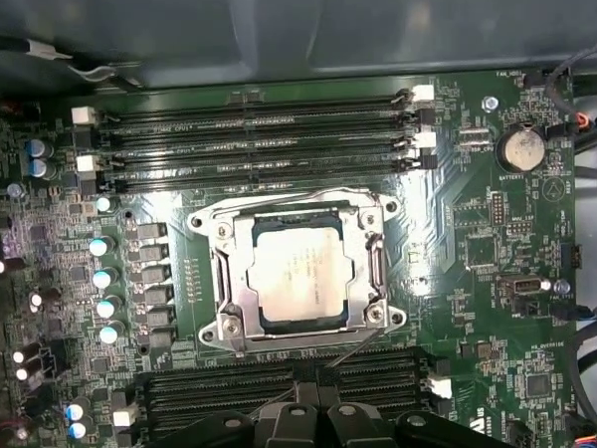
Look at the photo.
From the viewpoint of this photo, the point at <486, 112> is 7.8 inches away.
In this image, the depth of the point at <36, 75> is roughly 6.2 inches.
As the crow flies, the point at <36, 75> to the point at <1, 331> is 4.7 inches.
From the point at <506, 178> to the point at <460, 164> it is 1.0 inches.
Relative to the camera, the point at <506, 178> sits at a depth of 7.9 inches.
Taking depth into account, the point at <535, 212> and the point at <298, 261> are 4.9 inches apart.
